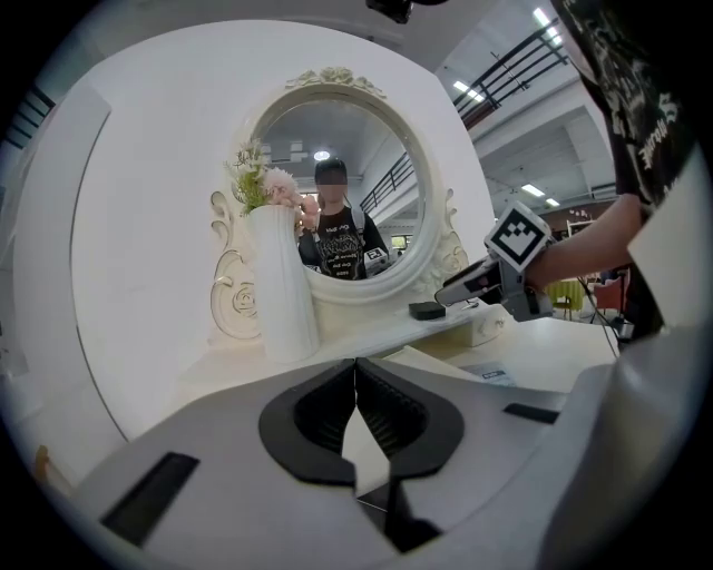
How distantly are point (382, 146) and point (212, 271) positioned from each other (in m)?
0.538

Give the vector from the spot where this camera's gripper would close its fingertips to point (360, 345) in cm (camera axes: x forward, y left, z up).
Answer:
(16.0, 0.0, -5.4)

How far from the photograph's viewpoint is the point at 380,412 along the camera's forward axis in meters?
0.078

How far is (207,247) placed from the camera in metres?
0.266

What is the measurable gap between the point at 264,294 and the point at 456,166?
0.694 metres

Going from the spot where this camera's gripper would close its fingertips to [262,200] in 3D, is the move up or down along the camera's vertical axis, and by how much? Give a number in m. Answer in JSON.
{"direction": "up", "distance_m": 0.173}

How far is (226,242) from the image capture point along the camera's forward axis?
27.6 centimetres

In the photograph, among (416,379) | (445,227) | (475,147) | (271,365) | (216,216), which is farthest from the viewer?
(475,147)

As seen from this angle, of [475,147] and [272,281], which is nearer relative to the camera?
[272,281]

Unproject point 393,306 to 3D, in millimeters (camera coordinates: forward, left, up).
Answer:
(392, -91, -60)

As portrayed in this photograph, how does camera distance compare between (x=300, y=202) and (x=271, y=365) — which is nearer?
(x=271, y=365)

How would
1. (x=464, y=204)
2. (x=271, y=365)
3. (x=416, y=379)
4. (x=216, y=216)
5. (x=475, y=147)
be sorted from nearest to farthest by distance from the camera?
1. (x=416, y=379)
2. (x=271, y=365)
3. (x=216, y=216)
4. (x=464, y=204)
5. (x=475, y=147)

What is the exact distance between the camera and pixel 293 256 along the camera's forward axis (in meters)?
0.244

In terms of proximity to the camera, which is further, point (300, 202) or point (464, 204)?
point (464, 204)

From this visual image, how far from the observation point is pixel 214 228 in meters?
0.267

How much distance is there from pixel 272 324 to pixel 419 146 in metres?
0.581

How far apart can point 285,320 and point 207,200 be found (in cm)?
30.1

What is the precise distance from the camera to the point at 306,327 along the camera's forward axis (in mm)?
245

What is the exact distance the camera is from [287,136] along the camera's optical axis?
0.333 meters

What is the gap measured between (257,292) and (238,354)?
140mm

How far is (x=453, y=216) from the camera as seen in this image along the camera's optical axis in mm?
441

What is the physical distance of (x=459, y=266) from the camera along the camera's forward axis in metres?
0.431

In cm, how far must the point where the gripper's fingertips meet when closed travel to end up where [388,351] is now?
16.7

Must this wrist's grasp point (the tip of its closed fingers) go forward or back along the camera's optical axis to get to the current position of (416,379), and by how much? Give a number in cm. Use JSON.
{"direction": "back", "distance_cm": 3.5}

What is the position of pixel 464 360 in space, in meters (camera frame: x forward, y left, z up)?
(0.294, -0.224, -0.164)

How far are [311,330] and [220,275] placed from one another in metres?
0.214

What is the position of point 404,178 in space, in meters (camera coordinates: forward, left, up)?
(0.430, -0.142, 0.297)
